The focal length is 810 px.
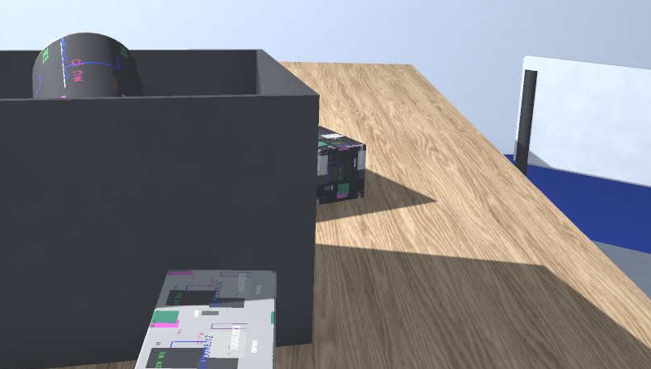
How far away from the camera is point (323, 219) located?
2.575 ft

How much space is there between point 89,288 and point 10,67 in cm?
22.9

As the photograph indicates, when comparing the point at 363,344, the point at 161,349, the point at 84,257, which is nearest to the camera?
the point at 161,349

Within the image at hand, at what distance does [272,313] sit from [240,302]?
2.1 centimetres

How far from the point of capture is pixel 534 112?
1792 mm

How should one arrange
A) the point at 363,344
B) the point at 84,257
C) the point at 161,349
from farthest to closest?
1. the point at 363,344
2. the point at 84,257
3. the point at 161,349

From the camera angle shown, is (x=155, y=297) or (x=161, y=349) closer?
(x=161, y=349)

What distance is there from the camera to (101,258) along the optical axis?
1.617ft

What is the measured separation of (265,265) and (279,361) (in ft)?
0.205

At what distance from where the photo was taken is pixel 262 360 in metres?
0.375

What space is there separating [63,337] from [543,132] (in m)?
1.456

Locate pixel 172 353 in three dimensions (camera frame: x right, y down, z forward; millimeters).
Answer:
(-72, 79, 378)

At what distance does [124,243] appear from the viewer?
1.620 ft

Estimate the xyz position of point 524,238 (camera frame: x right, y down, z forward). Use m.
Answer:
(0.185, 0.050, 0.754)

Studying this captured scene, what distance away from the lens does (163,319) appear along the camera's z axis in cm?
41.0

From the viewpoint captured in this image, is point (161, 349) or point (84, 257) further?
point (84, 257)

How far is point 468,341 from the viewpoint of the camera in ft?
1.828

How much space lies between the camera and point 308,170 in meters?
0.510

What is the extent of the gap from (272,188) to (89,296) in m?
0.130

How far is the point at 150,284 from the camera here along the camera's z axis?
19.92 inches

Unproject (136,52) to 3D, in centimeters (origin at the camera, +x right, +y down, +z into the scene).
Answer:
(-15.2, -10.6, 65.1)

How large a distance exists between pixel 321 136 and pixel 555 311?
1.127ft

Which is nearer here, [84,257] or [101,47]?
[84,257]
